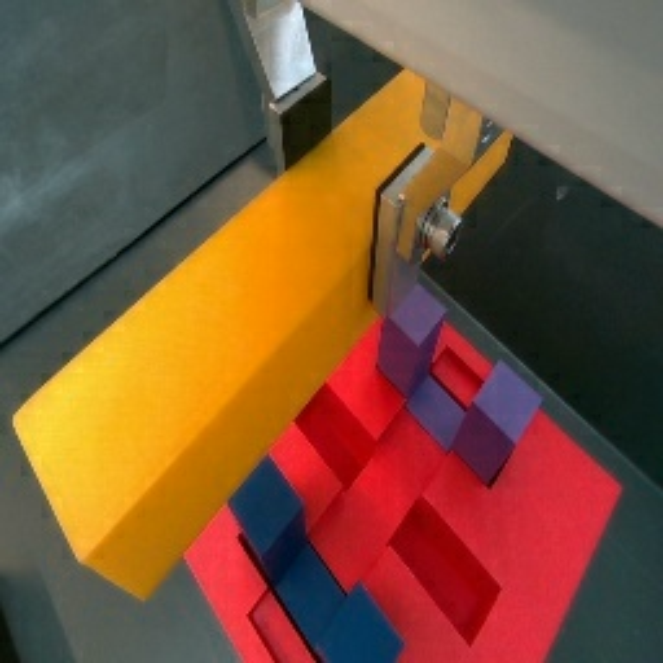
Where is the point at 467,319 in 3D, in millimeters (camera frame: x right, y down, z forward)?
(139, -8, 392)

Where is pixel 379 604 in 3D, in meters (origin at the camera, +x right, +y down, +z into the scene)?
(0.033, 0.124, 0.243)

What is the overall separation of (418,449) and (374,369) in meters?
0.055

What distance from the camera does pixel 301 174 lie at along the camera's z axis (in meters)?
0.132

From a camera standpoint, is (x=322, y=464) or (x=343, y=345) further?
(x=322, y=464)

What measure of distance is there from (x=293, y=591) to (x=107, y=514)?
0.650 ft

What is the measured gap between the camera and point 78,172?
412 millimetres

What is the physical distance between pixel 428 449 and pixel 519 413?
0.077m

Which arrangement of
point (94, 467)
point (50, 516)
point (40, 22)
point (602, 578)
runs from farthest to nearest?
1. point (40, 22)
2. point (50, 516)
3. point (602, 578)
4. point (94, 467)

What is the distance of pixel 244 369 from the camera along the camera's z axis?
0.101 meters

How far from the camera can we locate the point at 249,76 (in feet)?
1.617

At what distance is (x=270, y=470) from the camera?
0.223m

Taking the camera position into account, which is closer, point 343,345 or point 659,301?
point 343,345

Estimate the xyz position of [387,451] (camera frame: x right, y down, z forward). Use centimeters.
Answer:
(4.6, 6.6, 29.4)

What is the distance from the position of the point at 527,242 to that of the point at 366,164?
23.2cm

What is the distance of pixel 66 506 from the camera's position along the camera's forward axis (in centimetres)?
8.5

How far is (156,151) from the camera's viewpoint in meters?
0.448

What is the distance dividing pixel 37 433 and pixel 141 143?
410 mm

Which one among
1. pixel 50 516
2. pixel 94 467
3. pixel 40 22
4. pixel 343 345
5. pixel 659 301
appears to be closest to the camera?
pixel 94 467

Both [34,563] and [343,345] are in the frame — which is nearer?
[343,345]

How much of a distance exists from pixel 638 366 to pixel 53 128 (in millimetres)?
541

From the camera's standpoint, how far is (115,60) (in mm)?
424

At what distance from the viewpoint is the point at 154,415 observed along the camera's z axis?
3.72 inches
